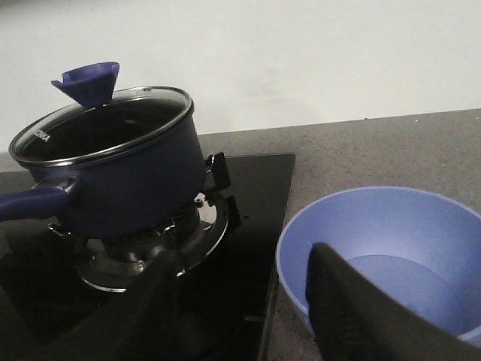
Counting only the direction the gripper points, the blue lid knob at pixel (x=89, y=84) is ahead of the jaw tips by 240mm.
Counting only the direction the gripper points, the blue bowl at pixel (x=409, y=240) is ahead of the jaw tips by 174mm.
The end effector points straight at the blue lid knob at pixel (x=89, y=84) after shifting 135mm left and 28mm up.
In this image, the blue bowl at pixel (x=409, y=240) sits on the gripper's right.
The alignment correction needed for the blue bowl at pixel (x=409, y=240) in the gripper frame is 143mm right and 93mm down.
